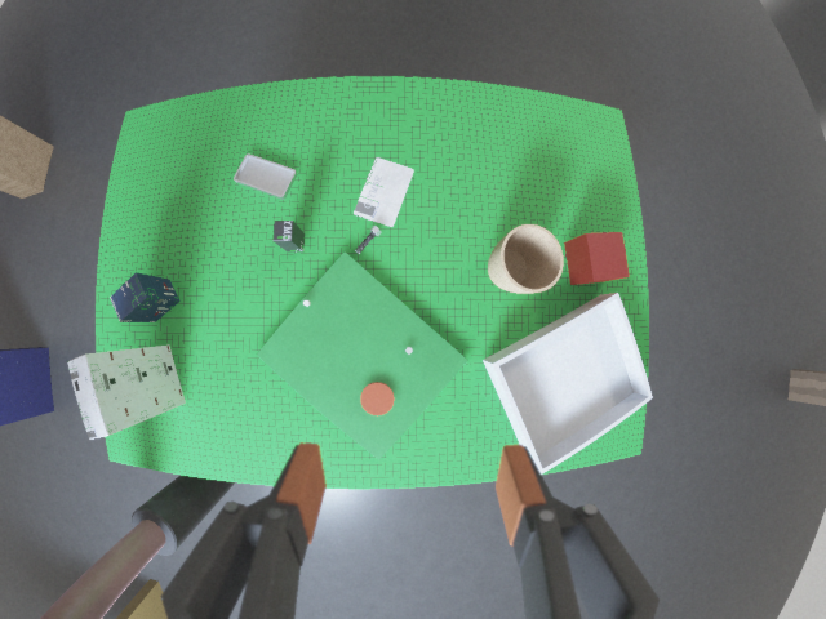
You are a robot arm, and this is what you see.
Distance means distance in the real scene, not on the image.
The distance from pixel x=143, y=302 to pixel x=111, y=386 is 11.0 cm.
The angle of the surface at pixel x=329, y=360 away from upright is 90 degrees.
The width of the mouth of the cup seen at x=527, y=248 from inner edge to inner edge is 6.9 cm.
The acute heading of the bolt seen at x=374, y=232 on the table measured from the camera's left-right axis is 51 degrees.
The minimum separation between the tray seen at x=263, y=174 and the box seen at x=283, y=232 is 4.9 cm.
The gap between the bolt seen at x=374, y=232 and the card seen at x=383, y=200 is 0.8 cm.
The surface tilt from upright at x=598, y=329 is 90 degrees.
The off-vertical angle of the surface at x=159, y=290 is 0 degrees.
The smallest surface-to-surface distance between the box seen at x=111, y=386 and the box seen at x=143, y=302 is 3.7 cm.
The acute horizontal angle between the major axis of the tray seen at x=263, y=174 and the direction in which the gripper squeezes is 22 degrees.
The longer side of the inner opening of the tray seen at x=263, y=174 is 7.7 cm.
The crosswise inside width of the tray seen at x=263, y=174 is 3.7 cm.
